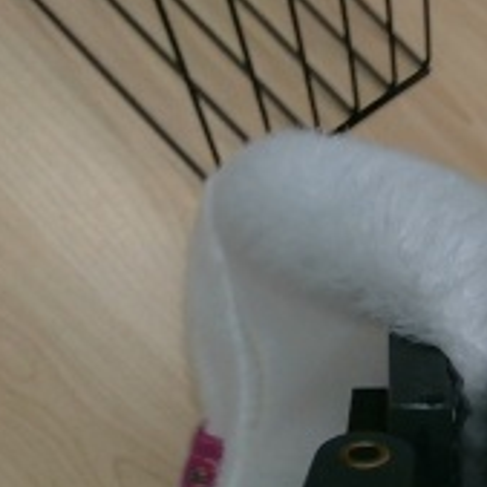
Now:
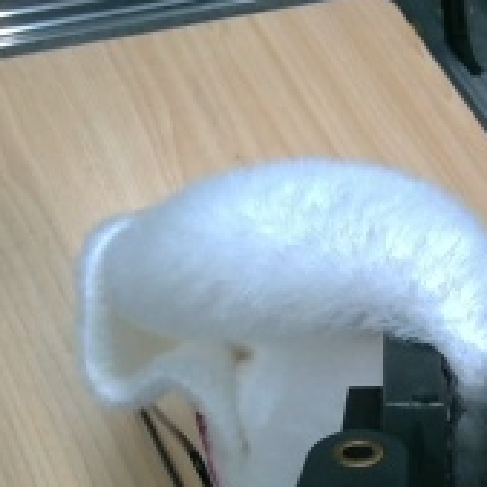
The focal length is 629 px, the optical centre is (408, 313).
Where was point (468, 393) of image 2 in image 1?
moved
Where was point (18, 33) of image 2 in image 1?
out of view
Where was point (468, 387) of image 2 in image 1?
moved
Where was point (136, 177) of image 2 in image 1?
out of view
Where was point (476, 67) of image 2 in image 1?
out of view
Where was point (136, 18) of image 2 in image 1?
out of view
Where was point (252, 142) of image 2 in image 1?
out of view
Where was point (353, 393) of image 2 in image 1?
on the gripper
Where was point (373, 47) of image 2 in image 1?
out of view
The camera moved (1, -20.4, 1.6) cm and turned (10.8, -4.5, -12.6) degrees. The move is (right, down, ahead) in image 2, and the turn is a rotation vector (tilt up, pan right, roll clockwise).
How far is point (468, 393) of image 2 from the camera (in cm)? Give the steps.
Same point in image 1: it moved, so can't triangulate
Estimated depth ≈ 9.2 cm
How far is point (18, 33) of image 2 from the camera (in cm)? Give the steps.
Same point in image 1: out of view, so can't triangulate
Estimated depth ≈ 114.3 cm
